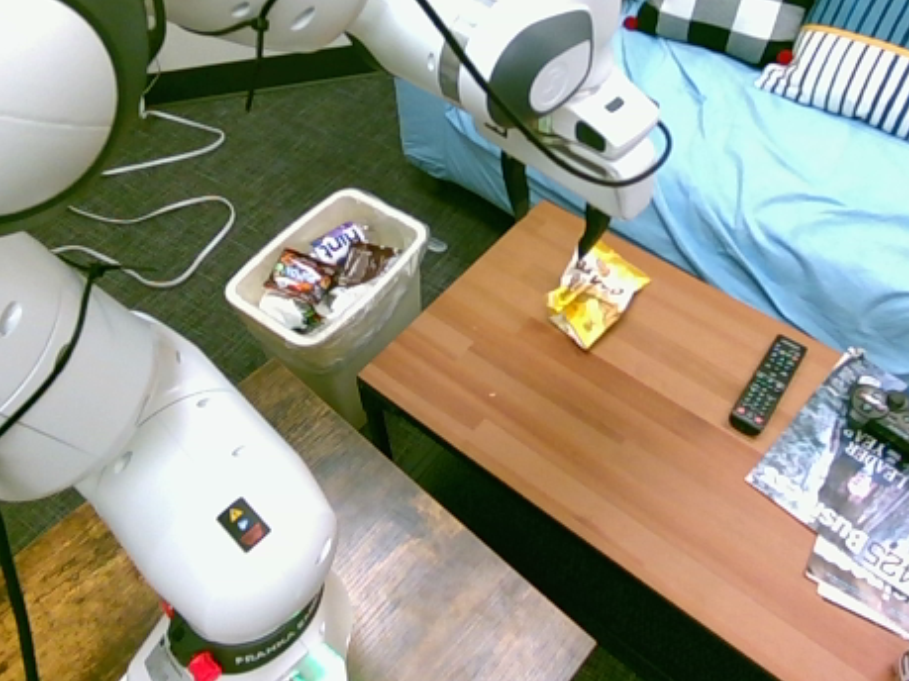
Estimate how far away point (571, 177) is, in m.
0.723
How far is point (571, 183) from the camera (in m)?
0.728
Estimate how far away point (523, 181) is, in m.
0.808
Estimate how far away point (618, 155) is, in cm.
65.8
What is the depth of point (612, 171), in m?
0.665
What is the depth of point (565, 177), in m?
0.730
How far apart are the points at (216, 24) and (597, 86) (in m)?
0.359
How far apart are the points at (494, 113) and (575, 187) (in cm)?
18.8
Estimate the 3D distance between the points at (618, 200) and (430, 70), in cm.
21.7
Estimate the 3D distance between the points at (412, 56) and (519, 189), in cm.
26.2
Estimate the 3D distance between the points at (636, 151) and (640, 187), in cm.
3.4
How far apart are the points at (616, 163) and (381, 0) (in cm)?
23.5
